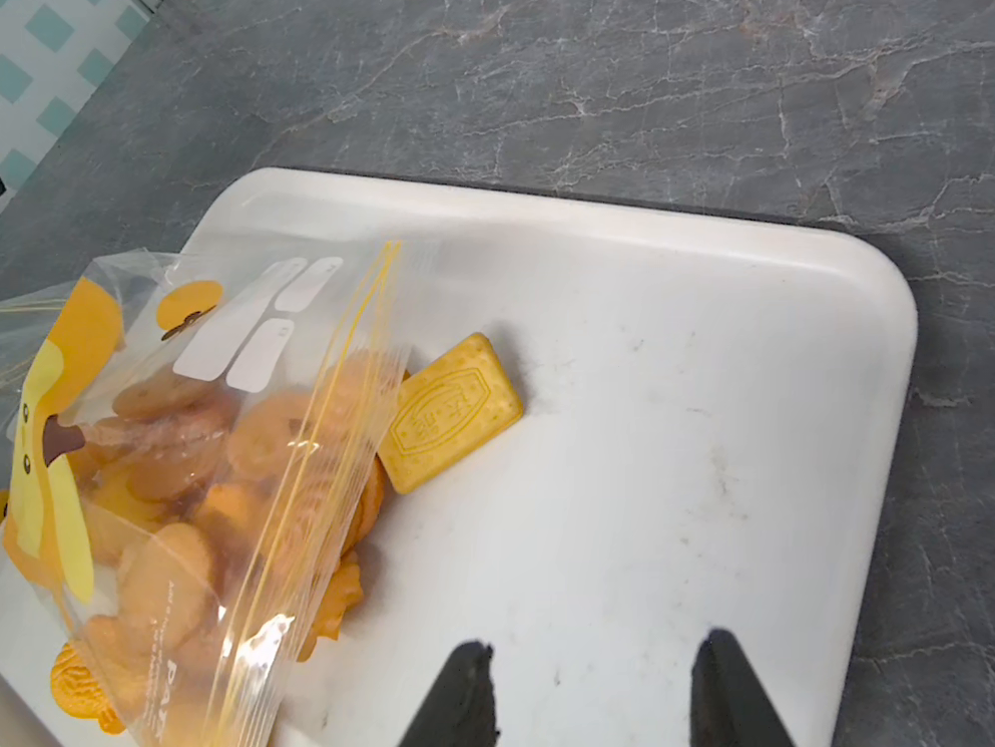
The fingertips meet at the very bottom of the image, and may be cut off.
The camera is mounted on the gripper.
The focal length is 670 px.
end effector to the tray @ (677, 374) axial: 146 mm
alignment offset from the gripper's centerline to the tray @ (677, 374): 32 mm to the right, 40 mm down
